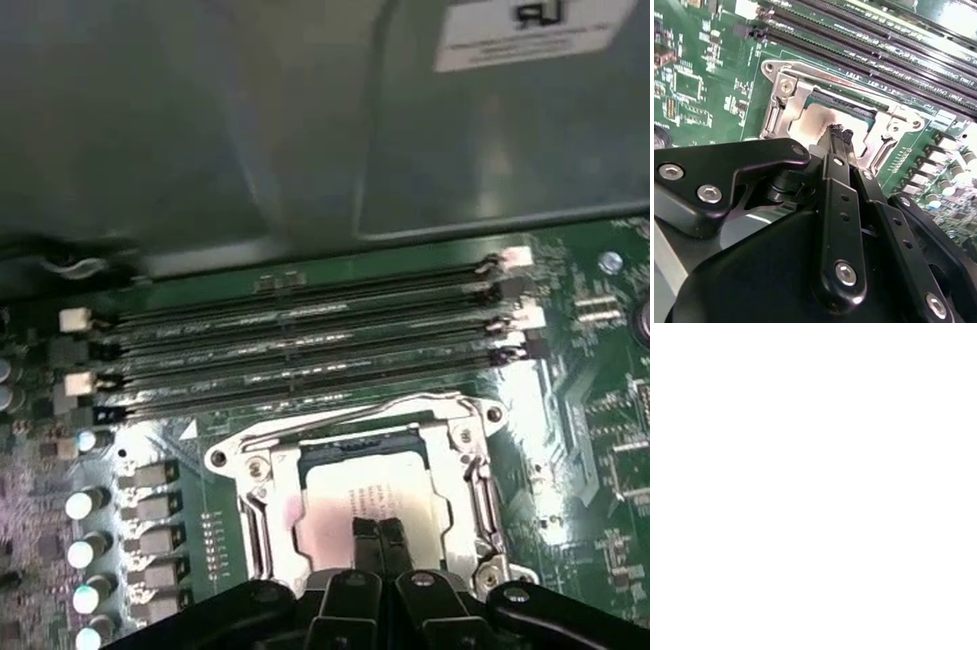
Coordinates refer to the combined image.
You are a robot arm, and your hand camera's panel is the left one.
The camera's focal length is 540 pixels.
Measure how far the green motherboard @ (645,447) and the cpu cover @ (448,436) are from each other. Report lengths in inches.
approx. 2.8 inches
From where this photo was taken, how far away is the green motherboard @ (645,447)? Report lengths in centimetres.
approx. 17.8 centimetres
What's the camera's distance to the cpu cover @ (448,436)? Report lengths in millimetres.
approx. 174 millimetres
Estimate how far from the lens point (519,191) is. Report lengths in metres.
approx. 0.160 metres
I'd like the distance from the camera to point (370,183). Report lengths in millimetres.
approx. 140 millimetres
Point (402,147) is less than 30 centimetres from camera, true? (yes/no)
yes
